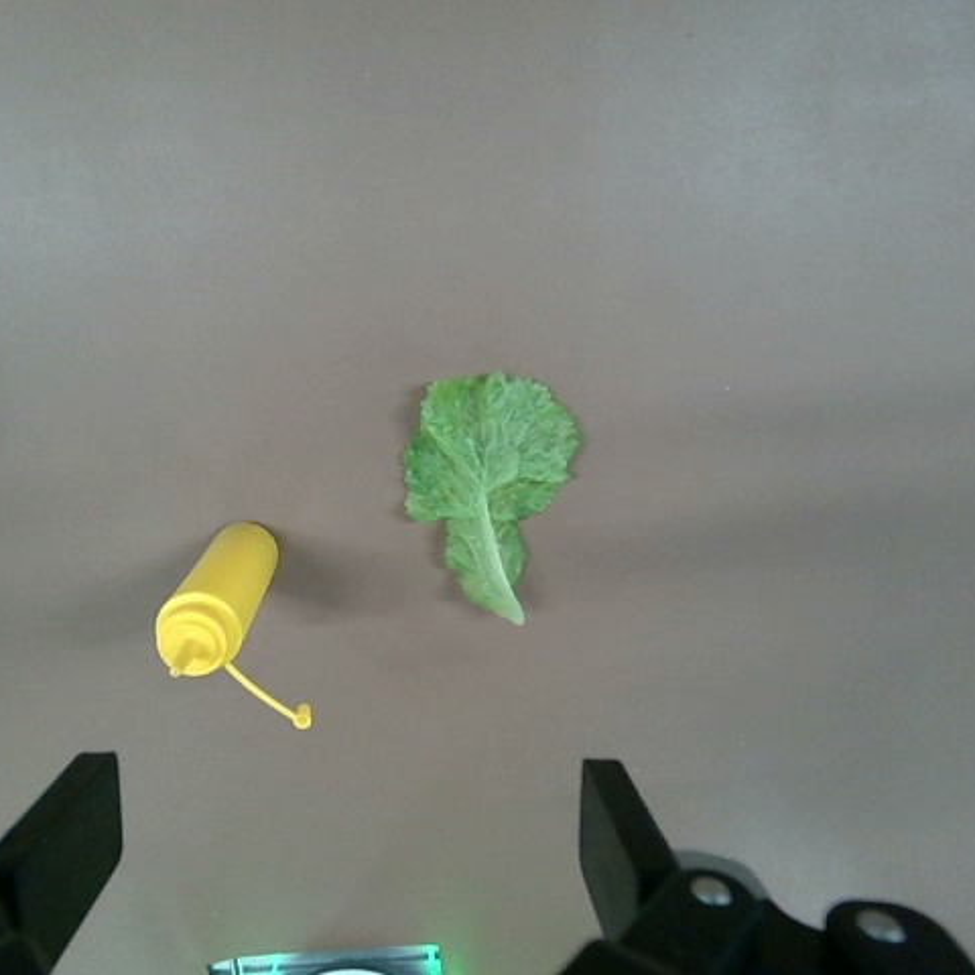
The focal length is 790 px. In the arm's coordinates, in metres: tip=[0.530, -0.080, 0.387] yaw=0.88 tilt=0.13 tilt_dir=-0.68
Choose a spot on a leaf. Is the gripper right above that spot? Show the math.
Leaf: pixel (490, 474)
Spot straight below the gripper: (386, 438)
Error right in the picture ~ 0.069 m
Error up in the picture ~ -0.021 m
Picture right, in the arm's axes = (cos(yaw), sin(yaw)) = (cos(0.88), sin(0.88)) = (0.637, 0.771)
Picture up, in the arm's axes = (-sin(yaw), cos(yaw)) = (-0.771, 0.637)
Move = error right * picture right + error up * picture up = 0.069 * (0.637, 0.771) + (-0.021) * (-0.771, 0.637) = (0.060, 0.040) m
Goal = tip + move = (0.530, -0.080) + (0.060, 0.040) = (0.590, -0.040) m
Distance to move = sqrt(0.060**2 + 0.040**2) = 0.072 m
Lined up (within 0.02 m)? 0.072 >= 0.02, so no
